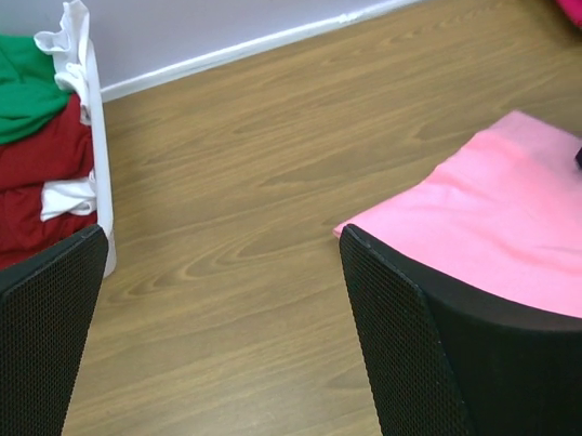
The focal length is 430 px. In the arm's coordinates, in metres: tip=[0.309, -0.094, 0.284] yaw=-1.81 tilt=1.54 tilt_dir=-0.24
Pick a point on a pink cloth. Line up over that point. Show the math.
Pink cloth: pixel (493, 219)
Where the gripper would land: (286, 397)
Error right in the image ~ 0.210 m
Error up in the image ~ 0.141 m
Image right, in the arm's axes = (cos(yaw), sin(yaw)) = (cos(-1.81), sin(-1.81)) = (-0.237, -0.972)
Image up, in the arm's axes = (-sin(yaw), cos(yaw)) = (0.972, -0.237)
Move = error right * image right + error up * image up = 0.210 * (-0.237, -0.972) + 0.141 * (0.972, -0.237) = (0.087, -0.238) m
Target = tip + move = (0.309, -0.094) + (0.087, -0.238) = (0.396, -0.332) m
Length of the move = sqrt(0.087**2 + (-0.238)**2) = 0.253 m
Lined up before the move (within 0.02 m)? 0.253 >= 0.02, so no
